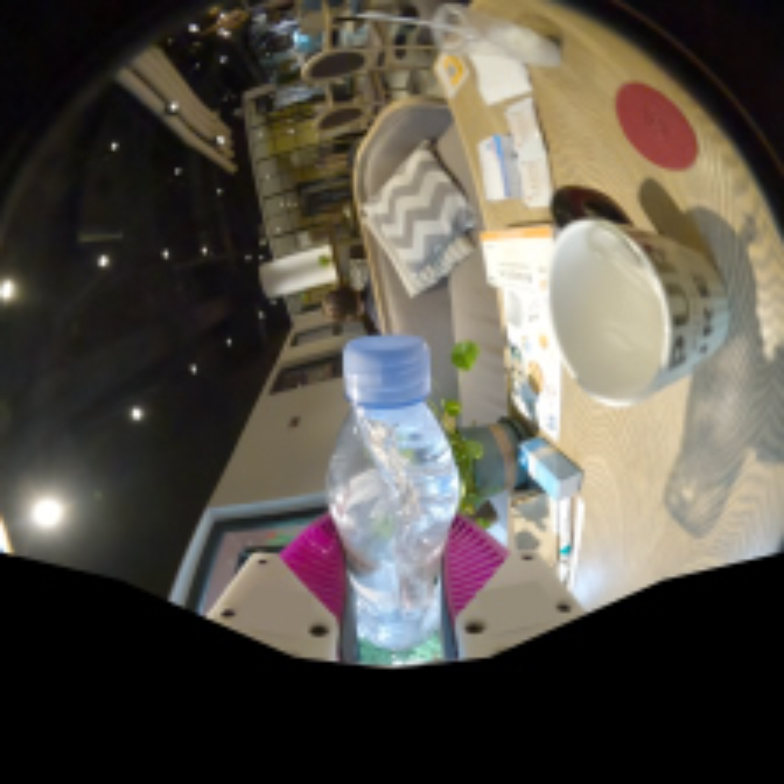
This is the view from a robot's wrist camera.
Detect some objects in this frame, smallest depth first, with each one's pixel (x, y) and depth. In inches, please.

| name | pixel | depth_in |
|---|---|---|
| black round object | [568, 204] | 5.2 |
| small blue box | [540, 460] | 15.3 |
| green potted plant | [484, 456] | 18.5 |
| gray chevron pillow | [425, 225] | 38.5 |
| gray sofa | [460, 306] | 48.6 |

